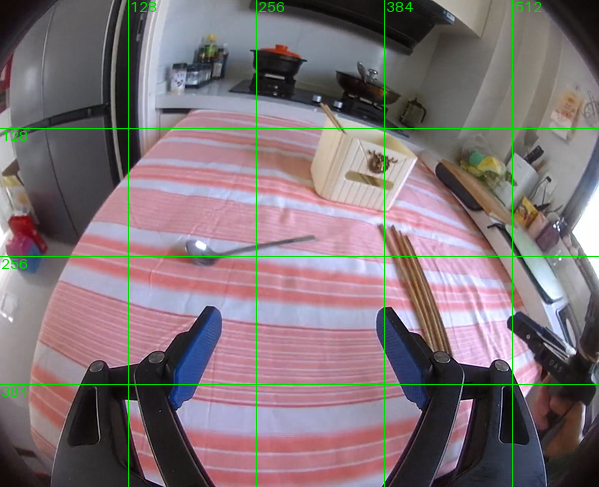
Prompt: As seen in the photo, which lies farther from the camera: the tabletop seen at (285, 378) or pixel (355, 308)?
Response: Probably pixel (355, 308).

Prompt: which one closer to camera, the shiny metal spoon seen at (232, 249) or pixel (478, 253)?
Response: The shiny metal spoon seen at (232, 249), it seems.

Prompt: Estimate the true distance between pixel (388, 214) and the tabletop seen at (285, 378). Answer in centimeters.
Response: I get 36.4 centimeters.

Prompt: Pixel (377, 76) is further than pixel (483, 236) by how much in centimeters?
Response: Around 49.5 centimeters deeper.

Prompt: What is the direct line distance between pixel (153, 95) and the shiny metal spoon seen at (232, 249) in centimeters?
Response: ~69.8 centimeters

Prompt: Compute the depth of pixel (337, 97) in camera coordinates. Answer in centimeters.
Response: 107.3 centimeters.

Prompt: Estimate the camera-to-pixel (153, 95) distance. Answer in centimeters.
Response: That's 53.3 centimeters.

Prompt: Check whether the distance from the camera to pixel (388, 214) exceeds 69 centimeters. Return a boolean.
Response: False

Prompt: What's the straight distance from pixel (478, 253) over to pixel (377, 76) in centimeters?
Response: Estimated: 116.2 centimeters.

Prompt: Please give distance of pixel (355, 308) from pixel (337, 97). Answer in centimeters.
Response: Best guess: 122.1 centimeters.

